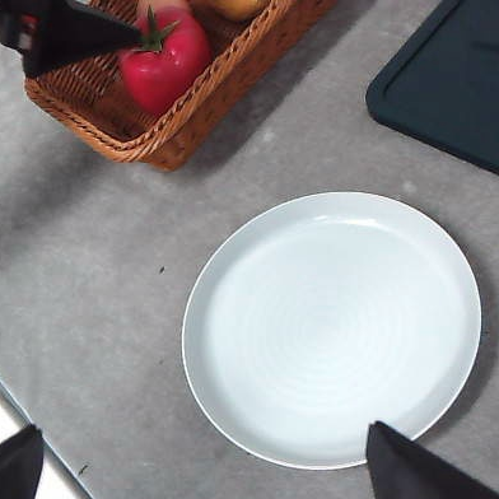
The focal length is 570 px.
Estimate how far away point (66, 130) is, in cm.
56.7
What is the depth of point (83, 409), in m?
0.422
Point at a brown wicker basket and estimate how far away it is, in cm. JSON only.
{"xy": [83, 94], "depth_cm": 54.9}
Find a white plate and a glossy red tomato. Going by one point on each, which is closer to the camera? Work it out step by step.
White plate: at (331, 318), depth ≈ 37.0 cm
Glossy red tomato: at (159, 69), depth ≈ 44.3 cm
Depths: 37.0 < 44.3
Closer: white plate
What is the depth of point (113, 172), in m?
0.515
